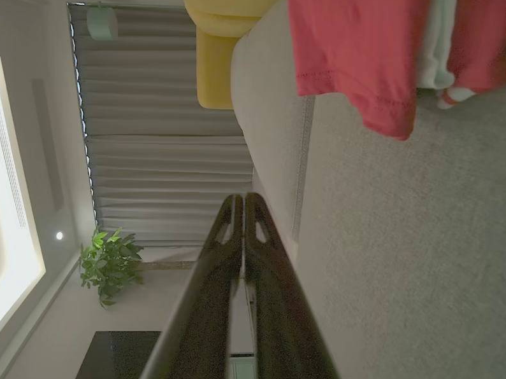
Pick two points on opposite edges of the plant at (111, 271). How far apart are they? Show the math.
True span ≈ 73.9 cm
Edges: (111, 235), (111, 304)
Span in the image = 304 - 235 = 69 px
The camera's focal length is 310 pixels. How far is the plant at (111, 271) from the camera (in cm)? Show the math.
Depth = focal length × true span / span in the image = 310 × 73.9 / 69 = 332.0 cm
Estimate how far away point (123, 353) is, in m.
2.669
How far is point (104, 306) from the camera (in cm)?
326.7
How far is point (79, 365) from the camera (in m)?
2.624
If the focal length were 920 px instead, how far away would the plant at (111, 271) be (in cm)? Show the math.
Depth = focal length × true span / span in the image = 920 × 73.9 / 69 = 985.3 cm
